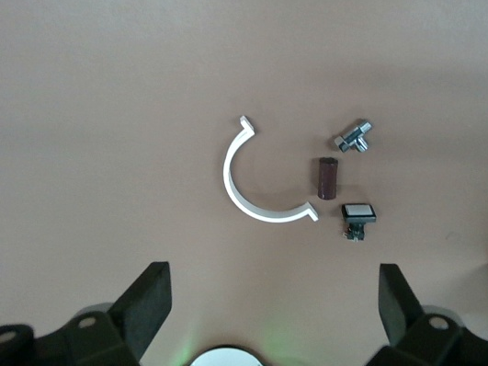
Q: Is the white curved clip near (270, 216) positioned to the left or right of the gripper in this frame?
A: Left, I think.
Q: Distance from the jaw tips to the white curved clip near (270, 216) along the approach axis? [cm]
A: 39.8 centimetres more.
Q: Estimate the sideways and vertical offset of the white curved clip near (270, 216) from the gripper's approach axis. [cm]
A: It's 3.2 centimetres to the left and 8.0 centimetres down in the gripper's frame.
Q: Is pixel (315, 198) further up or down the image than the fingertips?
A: In the image, pixel (315, 198) appears further up.
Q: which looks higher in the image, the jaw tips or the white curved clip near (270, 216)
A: The white curved clip near (270, 216) is higher in the image.
